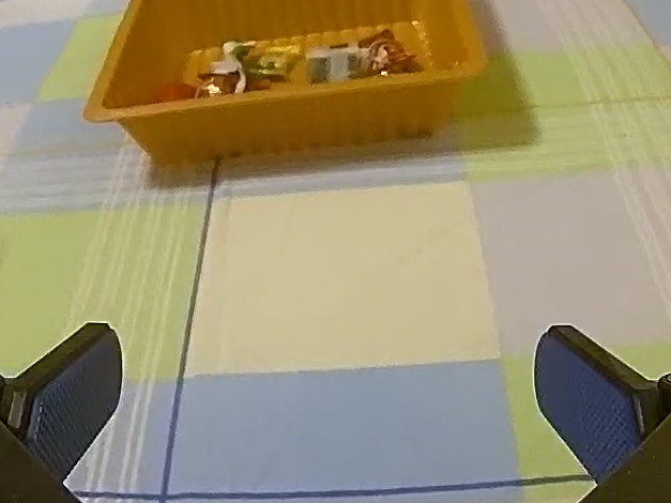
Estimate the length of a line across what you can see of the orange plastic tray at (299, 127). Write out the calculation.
Physical size ≈ 27.2 cm
Opposite edges: (96, 81), (480, 34)
Apparent size = √((480 − 96)² + (81 − 34)²) = 387 px
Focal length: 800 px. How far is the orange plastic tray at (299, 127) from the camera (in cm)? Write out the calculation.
Distance from the camera = focal length × physical size / apparent size = 800 × 27.2 / 387 = 56.2 cm
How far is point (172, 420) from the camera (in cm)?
39.8
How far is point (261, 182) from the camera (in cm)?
54.5
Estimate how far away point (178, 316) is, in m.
0.46
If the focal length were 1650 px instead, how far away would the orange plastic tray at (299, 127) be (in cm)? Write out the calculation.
Distance from the camera = focal length × physical size / apparent size = 1650 × 27.2 / 387 = 116.0 cm
